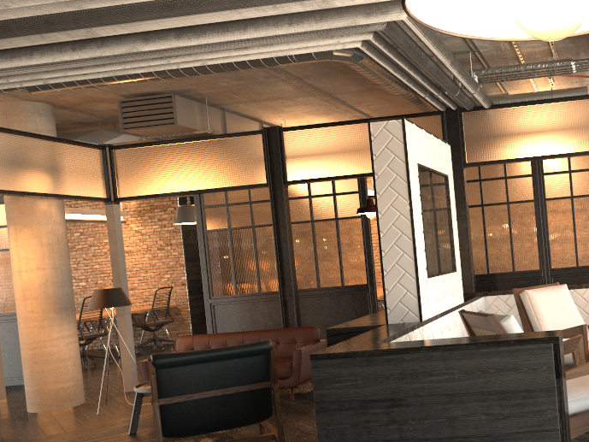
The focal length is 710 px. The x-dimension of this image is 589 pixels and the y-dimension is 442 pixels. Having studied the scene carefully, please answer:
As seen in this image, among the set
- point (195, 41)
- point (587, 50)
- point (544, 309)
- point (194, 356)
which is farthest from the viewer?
point (587, 50)

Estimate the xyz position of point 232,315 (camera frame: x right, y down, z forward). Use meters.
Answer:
(-0.73, 1.18, 9.60)

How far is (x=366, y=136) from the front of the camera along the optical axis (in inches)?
308

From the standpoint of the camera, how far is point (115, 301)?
7.80m

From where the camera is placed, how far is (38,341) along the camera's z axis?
8.25 m

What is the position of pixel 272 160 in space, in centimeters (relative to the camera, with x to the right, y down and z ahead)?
(-21, -65, 824)

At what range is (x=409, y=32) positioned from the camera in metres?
6.06

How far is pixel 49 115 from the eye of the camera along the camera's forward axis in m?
8.54

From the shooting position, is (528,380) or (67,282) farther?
(67,282)

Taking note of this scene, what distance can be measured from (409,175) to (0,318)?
7.86 m

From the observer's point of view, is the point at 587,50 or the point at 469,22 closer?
the point at 469,22

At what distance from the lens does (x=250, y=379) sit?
4822 mm

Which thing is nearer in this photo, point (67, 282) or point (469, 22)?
point (469, 22)

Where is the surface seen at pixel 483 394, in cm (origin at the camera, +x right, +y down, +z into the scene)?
(82, 79, 313)

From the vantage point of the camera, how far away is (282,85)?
7.89m

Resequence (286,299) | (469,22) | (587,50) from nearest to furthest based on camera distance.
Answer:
(469,22)
(587,50)
(286,299)

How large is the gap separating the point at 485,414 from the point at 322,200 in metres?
6.15

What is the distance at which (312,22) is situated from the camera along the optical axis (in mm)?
4674

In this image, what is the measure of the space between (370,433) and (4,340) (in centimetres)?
851

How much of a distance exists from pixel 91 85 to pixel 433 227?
9.69 ft

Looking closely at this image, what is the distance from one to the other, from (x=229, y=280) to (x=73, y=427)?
2945 millimetres

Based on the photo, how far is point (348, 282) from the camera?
899 cm

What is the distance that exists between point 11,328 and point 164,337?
12.4 feet
